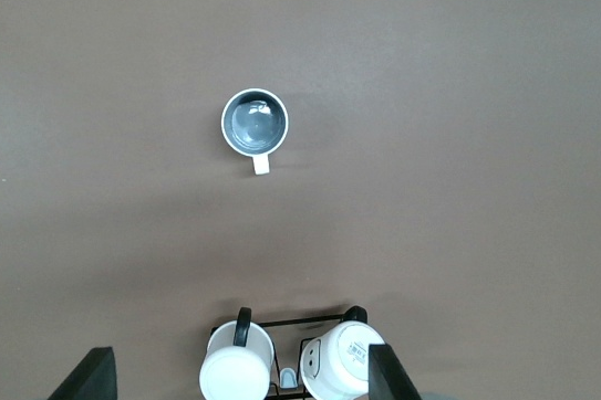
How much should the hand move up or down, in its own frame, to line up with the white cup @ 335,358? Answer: Move the gripper 17.1 cm down.
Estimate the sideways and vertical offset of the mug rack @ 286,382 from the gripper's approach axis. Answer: Move 3.3 cm to the right and 20.7 cm down.
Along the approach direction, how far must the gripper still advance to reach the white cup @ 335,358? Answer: Close to 32.6 cm.
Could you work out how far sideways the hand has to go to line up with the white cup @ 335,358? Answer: It comes to 9.2 cm to the right.
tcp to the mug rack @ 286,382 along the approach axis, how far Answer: 33.5 cm from the fingertips.
